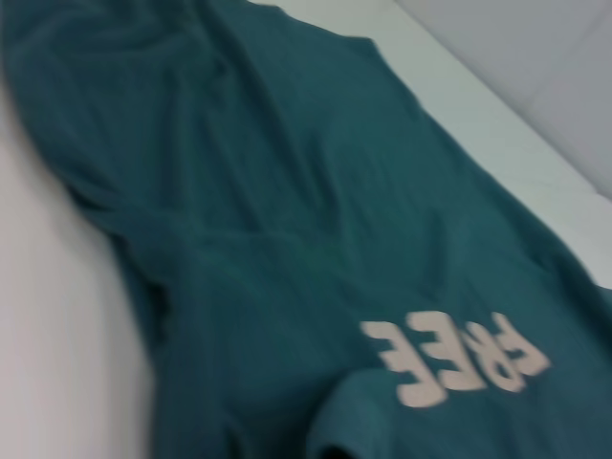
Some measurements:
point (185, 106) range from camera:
0.406 m
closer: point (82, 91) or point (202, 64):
point (82, 91)
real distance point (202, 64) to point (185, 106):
0.076 m
